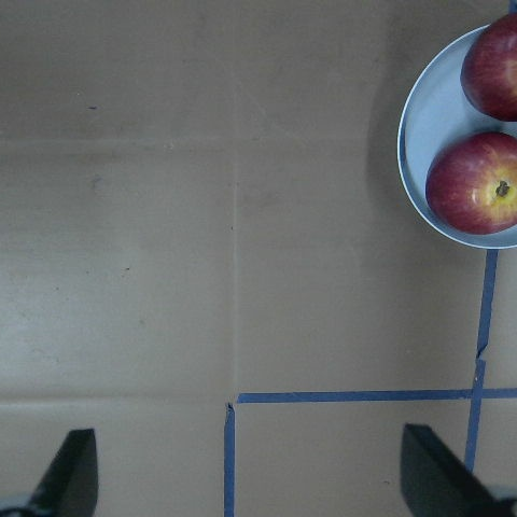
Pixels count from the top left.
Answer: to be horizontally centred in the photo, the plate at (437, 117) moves left.
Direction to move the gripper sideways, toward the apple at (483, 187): right.
